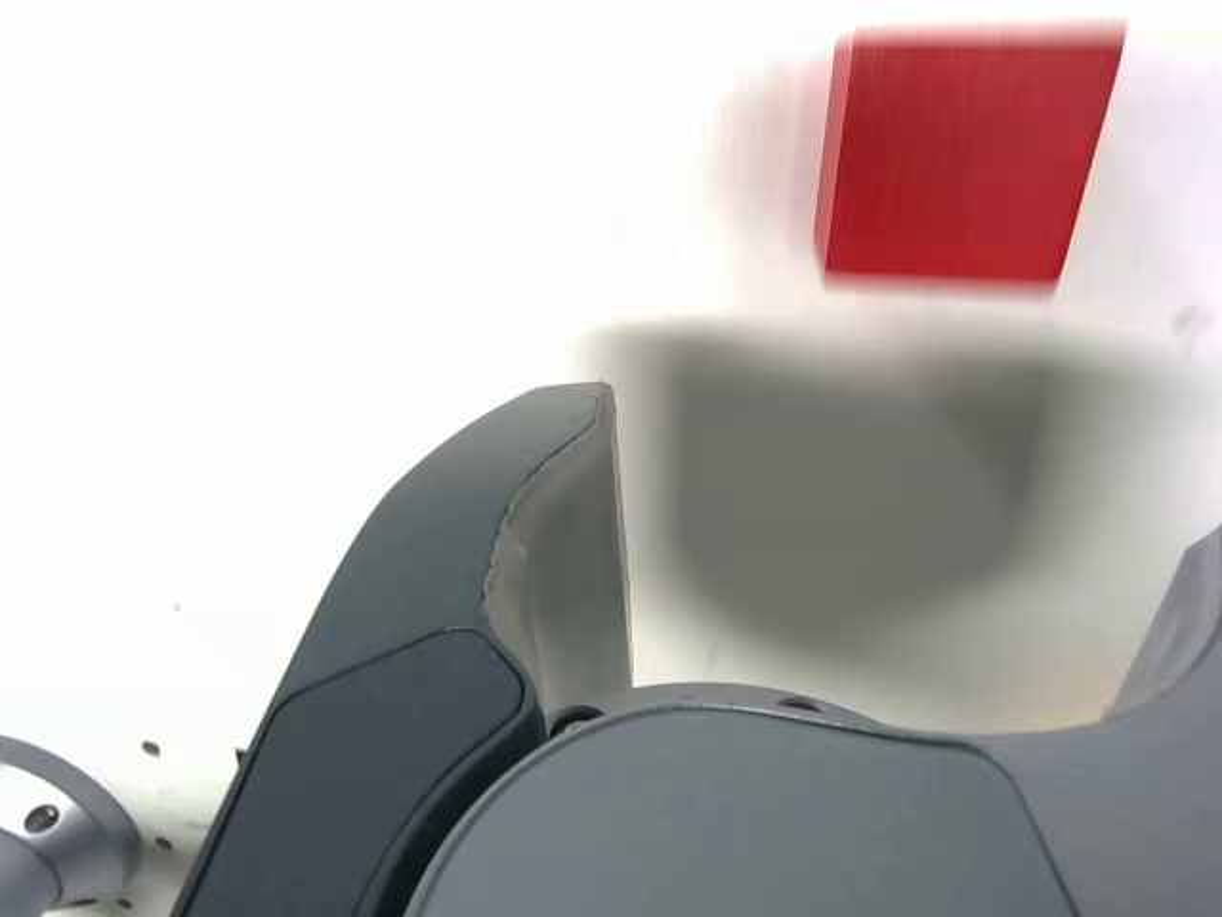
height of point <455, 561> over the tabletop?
11.6 cm
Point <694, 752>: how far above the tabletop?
13.8 cm
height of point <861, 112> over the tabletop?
3.8 cm
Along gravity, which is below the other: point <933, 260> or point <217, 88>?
Point <217, 88>
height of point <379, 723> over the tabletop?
13.6 cm
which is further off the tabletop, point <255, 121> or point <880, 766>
Point <880, 766>
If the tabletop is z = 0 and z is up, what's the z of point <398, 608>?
12.3 cm
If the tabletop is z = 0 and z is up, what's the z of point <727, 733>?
13.6 cm
